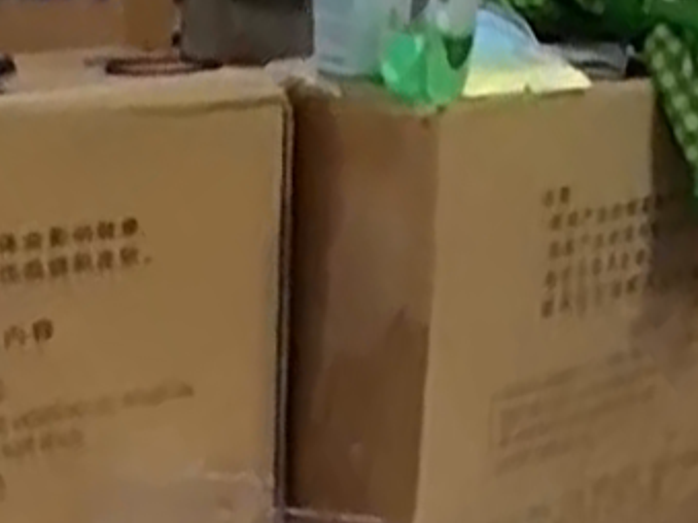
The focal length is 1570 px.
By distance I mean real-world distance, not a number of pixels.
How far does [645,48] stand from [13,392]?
1.000 feet

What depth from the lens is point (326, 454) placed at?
2.076ft

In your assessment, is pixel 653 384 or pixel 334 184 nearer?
pixel 334 184

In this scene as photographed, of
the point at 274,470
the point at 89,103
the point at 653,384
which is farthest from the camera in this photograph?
the point at 653,384

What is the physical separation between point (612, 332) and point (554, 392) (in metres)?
0.039

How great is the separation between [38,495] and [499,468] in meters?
0.195

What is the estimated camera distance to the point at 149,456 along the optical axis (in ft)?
2.001

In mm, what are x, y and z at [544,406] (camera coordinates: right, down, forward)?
(83, 62, 673)

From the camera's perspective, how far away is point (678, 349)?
28.54 inches

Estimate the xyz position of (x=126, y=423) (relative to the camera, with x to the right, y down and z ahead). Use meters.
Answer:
(-0.086, 0.063, 0.601)

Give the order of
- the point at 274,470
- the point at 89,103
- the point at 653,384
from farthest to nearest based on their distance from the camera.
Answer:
the point at 653,384 → the point at 274,470 → the point at 89,103

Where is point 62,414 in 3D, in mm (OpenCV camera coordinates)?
(-108, 58, 584)

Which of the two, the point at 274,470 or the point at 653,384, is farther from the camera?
the point at 653,384

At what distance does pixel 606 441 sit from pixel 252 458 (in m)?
0.170

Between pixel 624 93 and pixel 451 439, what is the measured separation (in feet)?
0.523

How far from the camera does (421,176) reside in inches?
23.21

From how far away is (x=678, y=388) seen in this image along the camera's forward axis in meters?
0.732

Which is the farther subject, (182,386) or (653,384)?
(653,384)

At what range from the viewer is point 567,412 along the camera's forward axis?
26.93 inches

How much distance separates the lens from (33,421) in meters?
0.577

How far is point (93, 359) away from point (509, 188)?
175mm

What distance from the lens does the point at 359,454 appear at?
0.618m

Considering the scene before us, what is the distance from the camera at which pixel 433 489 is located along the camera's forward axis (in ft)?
2.064
